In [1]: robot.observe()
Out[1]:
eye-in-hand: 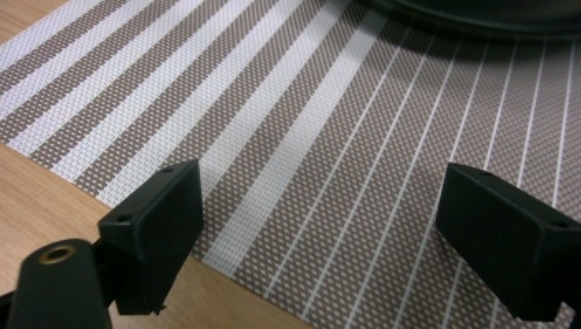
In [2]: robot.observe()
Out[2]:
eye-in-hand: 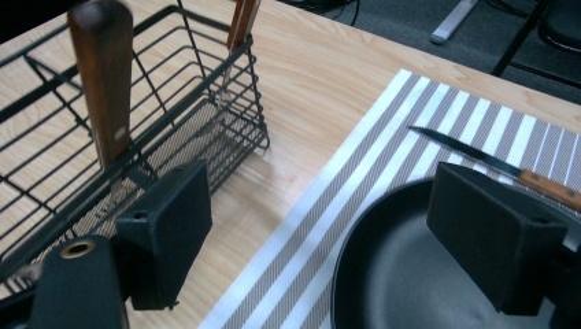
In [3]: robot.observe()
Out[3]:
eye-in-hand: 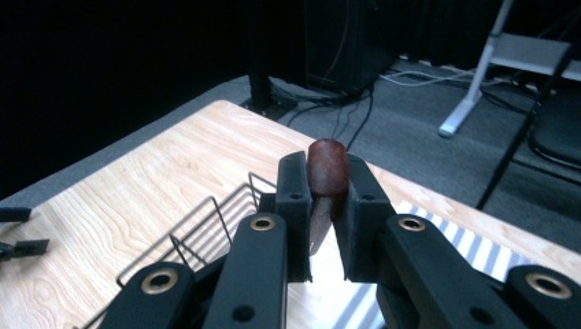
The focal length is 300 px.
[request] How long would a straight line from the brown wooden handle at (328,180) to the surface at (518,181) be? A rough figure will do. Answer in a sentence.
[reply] They're about 157 centimeters apart.
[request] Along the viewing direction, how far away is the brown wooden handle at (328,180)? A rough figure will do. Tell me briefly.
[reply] Estimated at 9 centimeters.
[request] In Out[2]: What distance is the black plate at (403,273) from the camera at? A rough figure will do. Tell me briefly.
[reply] Depth: 22 centimeters.
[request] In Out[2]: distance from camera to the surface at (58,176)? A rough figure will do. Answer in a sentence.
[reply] It's roughly 30 centimeters from the lens.
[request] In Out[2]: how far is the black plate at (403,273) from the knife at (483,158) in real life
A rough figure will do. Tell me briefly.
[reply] ~14 centimeters
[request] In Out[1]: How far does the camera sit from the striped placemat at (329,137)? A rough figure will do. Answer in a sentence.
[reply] That's 12 centimeters.
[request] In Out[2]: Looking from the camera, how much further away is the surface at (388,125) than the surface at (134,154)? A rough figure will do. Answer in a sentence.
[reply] That's about 16 centimeters.
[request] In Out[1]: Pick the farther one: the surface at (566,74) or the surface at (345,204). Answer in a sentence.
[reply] That's the surface at (566,74).
